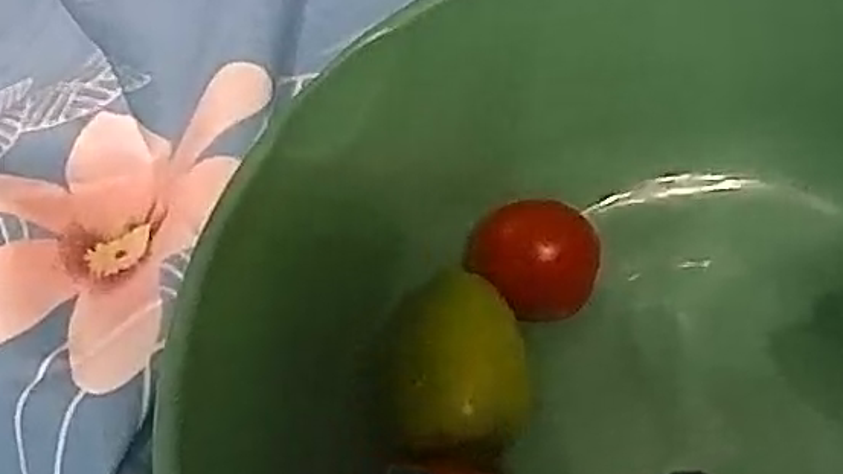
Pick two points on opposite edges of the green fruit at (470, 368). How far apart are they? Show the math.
Real span ≈ 3.0 cm
Endpoints: (389, 364), (530, 371)
Span in pixels = √((530 - 389)² + (371 - 364)²) = 141 px
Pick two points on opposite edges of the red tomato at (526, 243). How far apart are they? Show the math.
Real span ≈ 3.0 cm
Endpoints: (493, 211), (586, 301)
Span in pixels = √((586 - 493)² + (301 - 211)²) = 129 px
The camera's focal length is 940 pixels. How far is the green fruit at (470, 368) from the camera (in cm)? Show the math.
Depth = focal length × real span / span in pixels = 940 × 3.0 / 141 = 20.0 cm
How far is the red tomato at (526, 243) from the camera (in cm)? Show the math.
Depth = focal length × real span / span in pixels = 940 × 3.0 / 129 = 21.9 cm
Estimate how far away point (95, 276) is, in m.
0.215
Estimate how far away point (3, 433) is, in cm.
18.9
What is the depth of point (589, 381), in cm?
21.9
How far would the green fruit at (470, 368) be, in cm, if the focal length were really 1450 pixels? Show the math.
Depth = focal length × real span / span in pixels = 1450 × 3.0 / 141 = 30.9 cm
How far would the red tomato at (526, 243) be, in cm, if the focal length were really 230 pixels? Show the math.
Depth = focal length × real span / span in pixels = 230 × 3.0 / 129 = 5.3 cm
